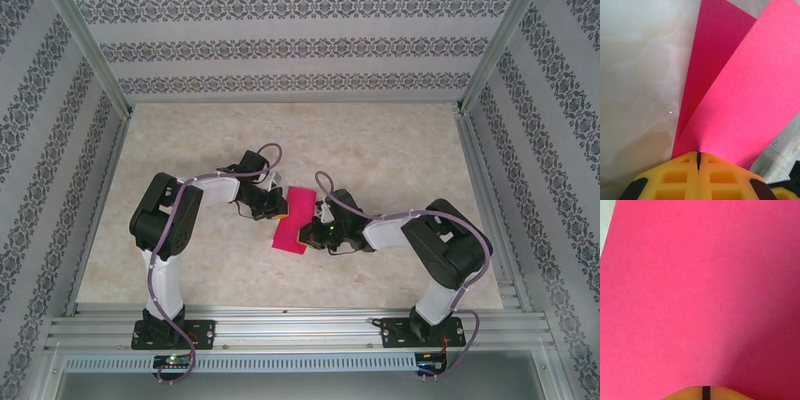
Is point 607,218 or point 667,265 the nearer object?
point 667,265

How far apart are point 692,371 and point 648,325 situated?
2.7 cm

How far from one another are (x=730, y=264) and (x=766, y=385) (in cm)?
3.3

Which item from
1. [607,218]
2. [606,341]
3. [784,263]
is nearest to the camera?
[784,263]

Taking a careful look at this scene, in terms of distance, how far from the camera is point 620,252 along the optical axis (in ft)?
0.428

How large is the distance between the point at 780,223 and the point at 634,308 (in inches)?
3.10

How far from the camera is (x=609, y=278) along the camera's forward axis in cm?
14.3

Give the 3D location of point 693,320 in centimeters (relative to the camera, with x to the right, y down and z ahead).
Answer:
(-0.2, 0.6, 10.4)

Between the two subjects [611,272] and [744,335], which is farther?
[611,272]

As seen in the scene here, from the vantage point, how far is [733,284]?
0.086 metres

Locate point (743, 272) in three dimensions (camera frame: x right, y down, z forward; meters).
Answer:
(0.011, -0.007, 0.082)

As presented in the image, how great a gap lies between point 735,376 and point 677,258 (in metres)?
0.039

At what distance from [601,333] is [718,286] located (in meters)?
0.096

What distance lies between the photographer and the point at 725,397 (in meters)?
0.084

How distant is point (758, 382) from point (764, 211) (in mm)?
45

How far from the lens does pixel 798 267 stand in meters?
0.069

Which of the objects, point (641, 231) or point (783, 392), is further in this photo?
point (641, 231)

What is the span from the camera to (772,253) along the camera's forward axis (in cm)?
7.4

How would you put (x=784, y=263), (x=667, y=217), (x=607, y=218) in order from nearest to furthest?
(x=784, y=263) → (x=667, y=217) → (x=607, y=218)

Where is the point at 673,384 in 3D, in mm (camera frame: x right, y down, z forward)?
(-10, 31, 123)

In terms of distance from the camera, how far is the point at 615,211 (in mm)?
125

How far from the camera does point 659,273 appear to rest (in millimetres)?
112

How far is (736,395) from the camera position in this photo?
0.278 feet
